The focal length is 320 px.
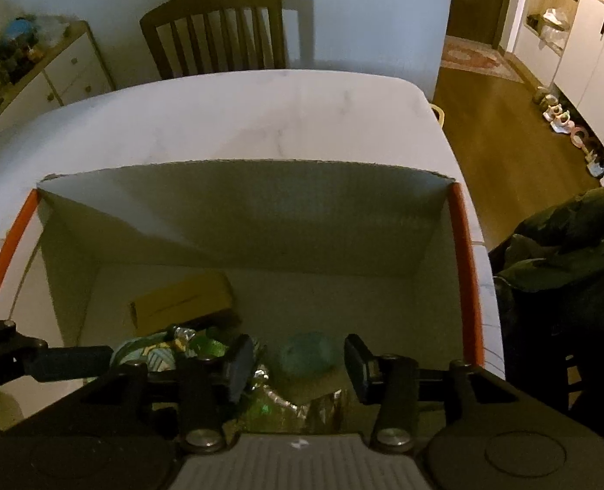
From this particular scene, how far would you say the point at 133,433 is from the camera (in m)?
0.050

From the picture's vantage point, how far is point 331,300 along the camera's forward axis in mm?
230

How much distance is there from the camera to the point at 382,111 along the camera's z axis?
35.2cm

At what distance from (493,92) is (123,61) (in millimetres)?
2114

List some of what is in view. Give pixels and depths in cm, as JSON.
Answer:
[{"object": "white marble-look table", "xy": [233, 115], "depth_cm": 36.3}, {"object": "flat yellow-brown rectangular packet", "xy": [183, 299], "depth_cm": 20.5}]

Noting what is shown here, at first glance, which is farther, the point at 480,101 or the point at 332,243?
the point at 480,101

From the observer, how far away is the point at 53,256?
0.200 m

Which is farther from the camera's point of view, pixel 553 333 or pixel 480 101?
pixel 480 101

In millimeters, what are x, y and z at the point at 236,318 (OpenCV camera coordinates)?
(-46, 51, 219)

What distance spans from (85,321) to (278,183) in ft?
0.691

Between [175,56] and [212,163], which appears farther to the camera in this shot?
[175,56]

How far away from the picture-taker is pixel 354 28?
0.924 meters

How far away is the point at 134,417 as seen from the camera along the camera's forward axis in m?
0.056

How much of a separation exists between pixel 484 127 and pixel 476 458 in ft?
6.272

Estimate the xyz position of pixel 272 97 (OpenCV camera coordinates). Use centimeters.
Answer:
(-3.6, -18.7, 37.8)

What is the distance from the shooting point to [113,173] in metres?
0.170

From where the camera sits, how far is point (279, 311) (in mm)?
229

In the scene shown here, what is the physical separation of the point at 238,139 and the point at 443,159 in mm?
219
